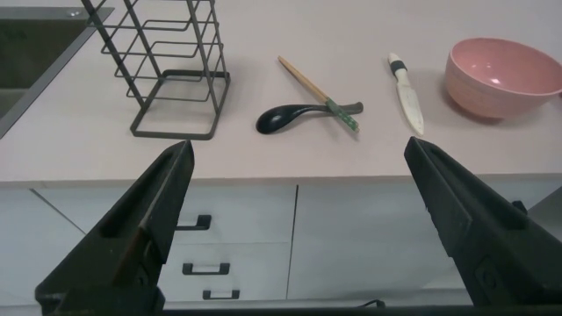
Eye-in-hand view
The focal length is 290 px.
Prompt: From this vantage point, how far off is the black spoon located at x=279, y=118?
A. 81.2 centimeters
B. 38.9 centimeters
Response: B

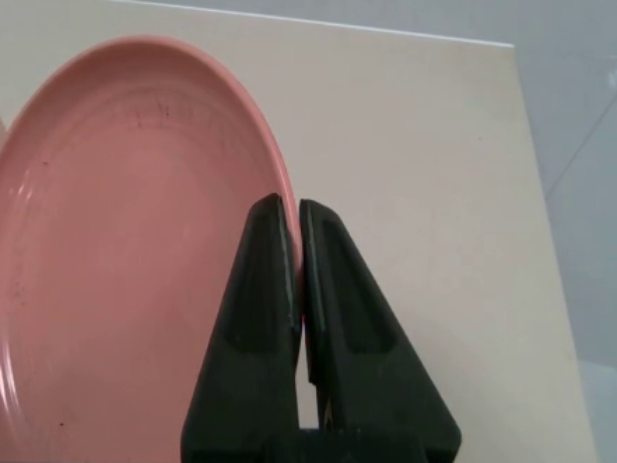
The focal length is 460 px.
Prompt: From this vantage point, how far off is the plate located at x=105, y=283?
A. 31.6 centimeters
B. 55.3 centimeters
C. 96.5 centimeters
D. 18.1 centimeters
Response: D

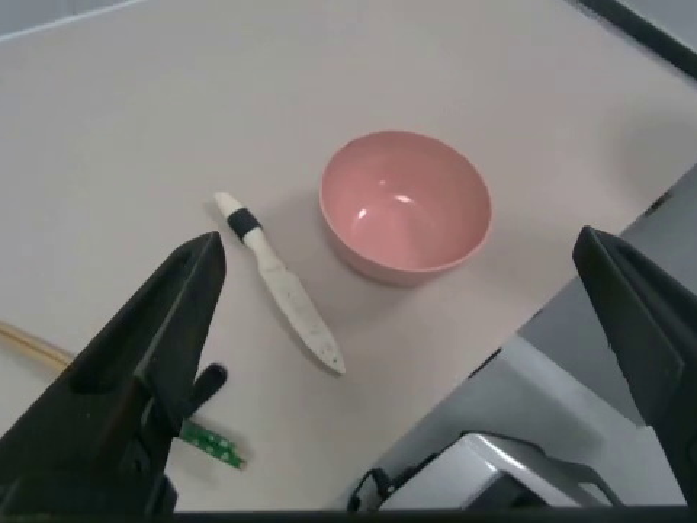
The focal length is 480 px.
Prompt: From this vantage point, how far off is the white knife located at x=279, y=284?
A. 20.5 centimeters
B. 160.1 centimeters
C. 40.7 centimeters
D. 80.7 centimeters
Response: C

